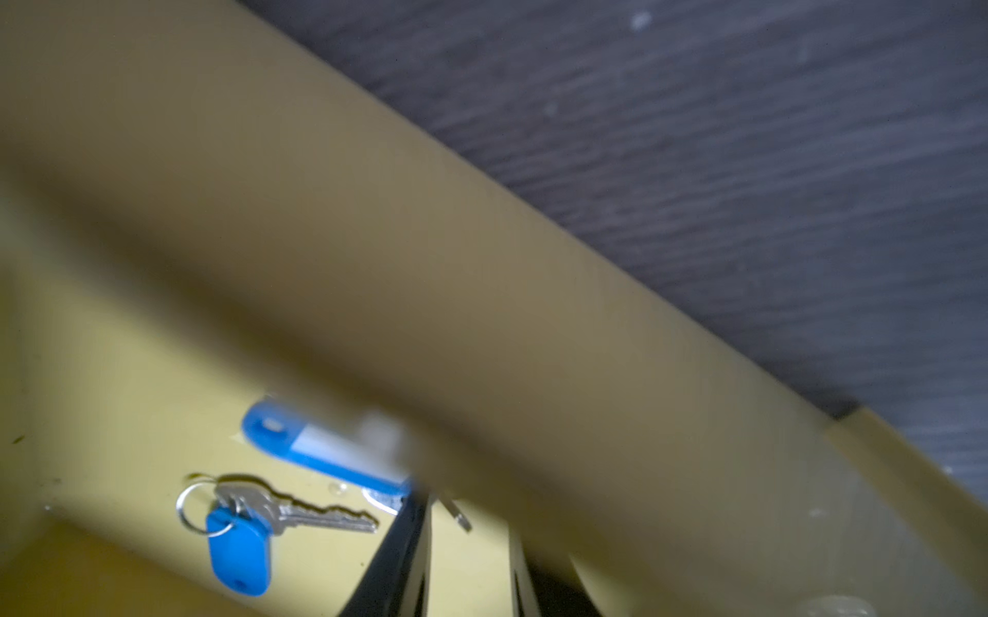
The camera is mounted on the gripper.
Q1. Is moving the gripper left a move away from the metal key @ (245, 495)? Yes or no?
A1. No.

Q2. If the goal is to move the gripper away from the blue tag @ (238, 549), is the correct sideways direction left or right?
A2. Right.

